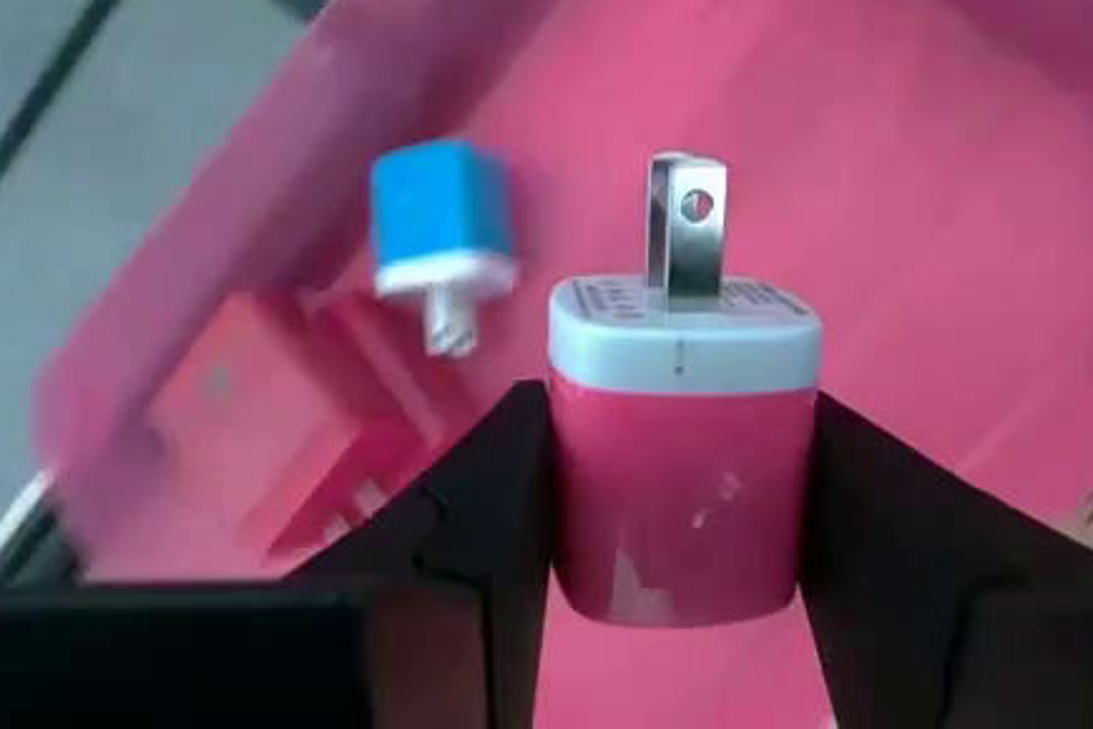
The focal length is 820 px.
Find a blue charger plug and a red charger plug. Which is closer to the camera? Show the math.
Blue charger plug: pixel (438, 224), depth ≈ 22.0 cm
Red charger plug: pixel (684, 463), depth ≈ 8.1 cm
Depths: 8.1 < 22.0
Closer: red charger plug
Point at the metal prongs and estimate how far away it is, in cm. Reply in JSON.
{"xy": [687, 224], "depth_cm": 8.9}
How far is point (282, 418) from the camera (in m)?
0.200
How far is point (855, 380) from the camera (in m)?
0.208
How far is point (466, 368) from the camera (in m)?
0.246
